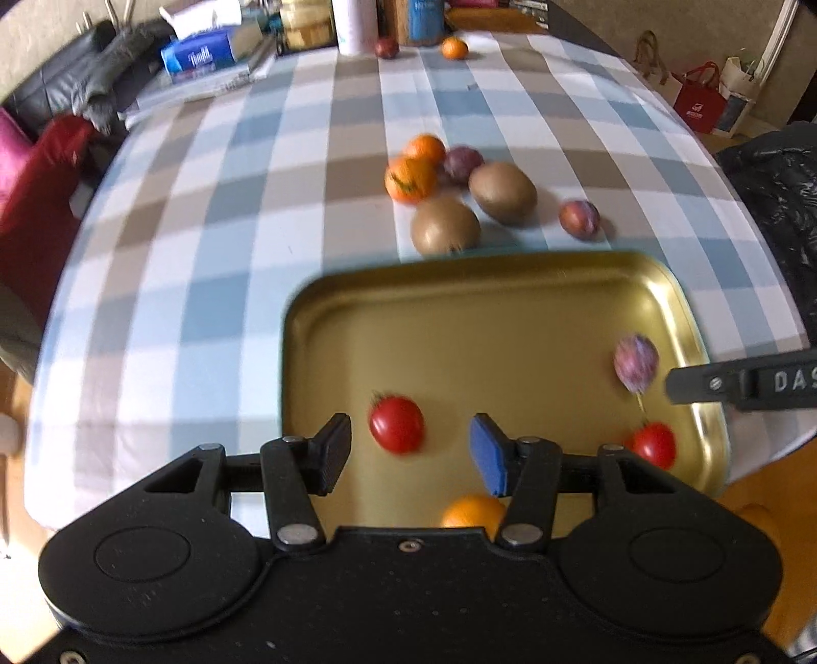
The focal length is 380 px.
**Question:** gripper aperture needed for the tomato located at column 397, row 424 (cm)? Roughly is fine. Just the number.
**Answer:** 3

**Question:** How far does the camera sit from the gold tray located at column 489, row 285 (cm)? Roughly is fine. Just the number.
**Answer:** 29

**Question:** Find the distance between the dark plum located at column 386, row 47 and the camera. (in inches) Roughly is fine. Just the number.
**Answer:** 17

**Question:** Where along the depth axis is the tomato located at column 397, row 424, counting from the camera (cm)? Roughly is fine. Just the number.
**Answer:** 22

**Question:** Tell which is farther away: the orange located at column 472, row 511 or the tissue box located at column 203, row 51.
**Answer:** tissue box

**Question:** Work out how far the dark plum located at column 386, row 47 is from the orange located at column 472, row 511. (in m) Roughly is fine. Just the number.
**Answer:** 0.57

